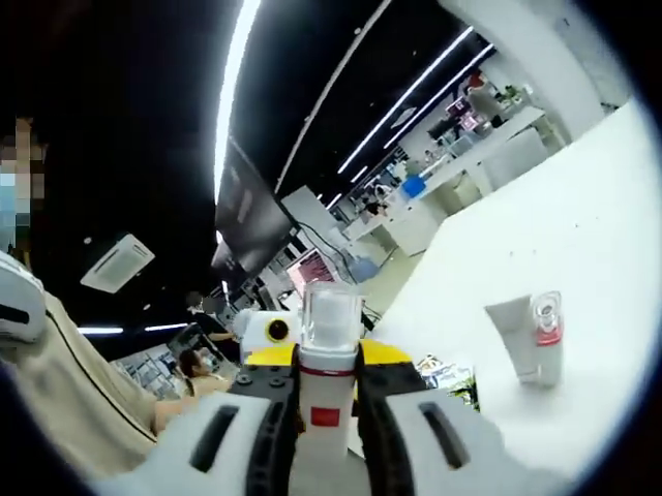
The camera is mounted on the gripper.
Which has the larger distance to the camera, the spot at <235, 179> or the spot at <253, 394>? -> The spot at <235, 179> is farther.
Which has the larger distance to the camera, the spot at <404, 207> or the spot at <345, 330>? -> The spot at <404, 207> is farther.
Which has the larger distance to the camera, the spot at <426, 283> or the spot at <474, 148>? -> The spot at <474, 148> is farther.
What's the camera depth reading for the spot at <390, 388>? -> 62 millimetres from the camera.
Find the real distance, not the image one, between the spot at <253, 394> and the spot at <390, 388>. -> Estimated: 47 millimetres.
